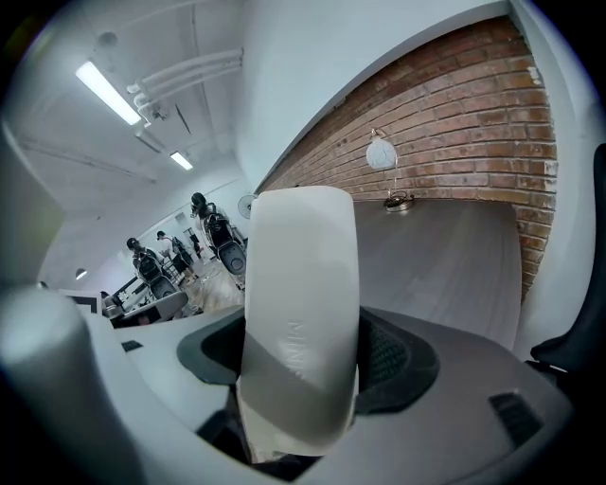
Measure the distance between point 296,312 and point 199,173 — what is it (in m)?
5.595

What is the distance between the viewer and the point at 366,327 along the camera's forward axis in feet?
0.215

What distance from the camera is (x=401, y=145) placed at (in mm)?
554

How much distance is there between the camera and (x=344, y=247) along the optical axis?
0.237 ft

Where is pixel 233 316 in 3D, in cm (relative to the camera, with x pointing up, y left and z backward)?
(-4.0, 3.7, -6.6)

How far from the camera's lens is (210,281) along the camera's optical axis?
2.951 m

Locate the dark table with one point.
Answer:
[445,265]

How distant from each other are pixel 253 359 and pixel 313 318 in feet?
0.137

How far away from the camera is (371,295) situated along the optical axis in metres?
0.302

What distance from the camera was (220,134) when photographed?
286.9 centimetres

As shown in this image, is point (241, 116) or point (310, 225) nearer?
point (310, 225)

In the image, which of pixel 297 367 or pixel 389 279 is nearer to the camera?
pixel 297 367

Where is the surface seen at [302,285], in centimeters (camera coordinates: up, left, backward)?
(-2.3, 0.1, -6.9)

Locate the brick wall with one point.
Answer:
(455,114)

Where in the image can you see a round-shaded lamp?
(383, 154)

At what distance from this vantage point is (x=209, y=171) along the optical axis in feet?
13.181

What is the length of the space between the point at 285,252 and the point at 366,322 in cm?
5.7

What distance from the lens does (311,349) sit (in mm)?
62

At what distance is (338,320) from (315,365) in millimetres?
27
